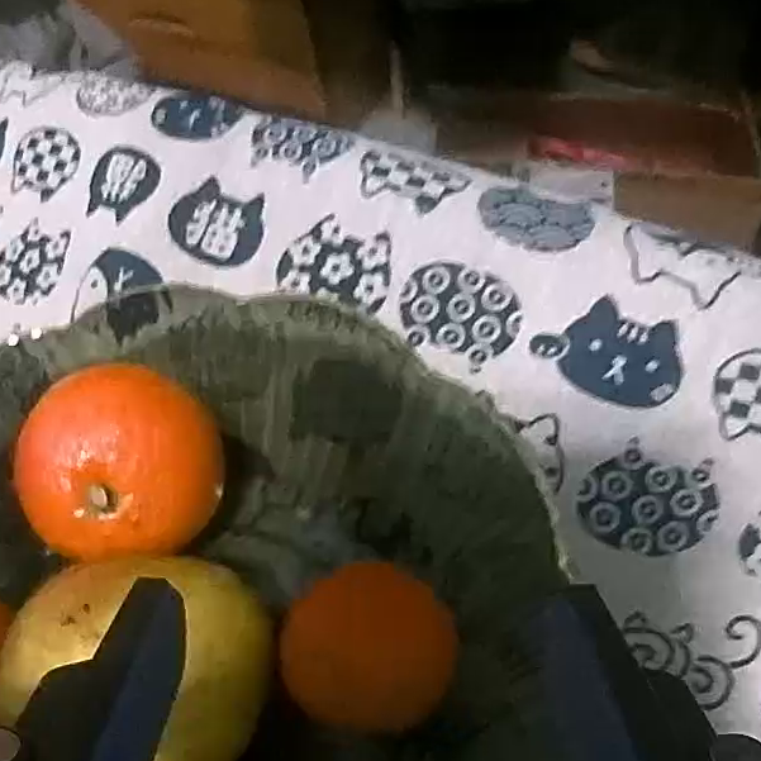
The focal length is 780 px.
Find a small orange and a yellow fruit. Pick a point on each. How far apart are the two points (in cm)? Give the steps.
Small orange: pixel (369, 646), depth ≈ 18.1 cm
Yellow fruit: pixel (228, 635), depth ≈ 18.4 cm
Difference in the image plane ≈ 3.4 cm
Depth difference = 18.4 - 18.1 = 0.3 cm
Distance = √(difference in the image plane² + depth difference²) = √(3.4² + 0.3²) = 3.4 cm
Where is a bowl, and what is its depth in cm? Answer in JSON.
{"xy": [355, 451], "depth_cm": 24.7}
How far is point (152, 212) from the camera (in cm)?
28.8
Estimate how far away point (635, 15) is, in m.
0.602
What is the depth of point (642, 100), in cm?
59.4
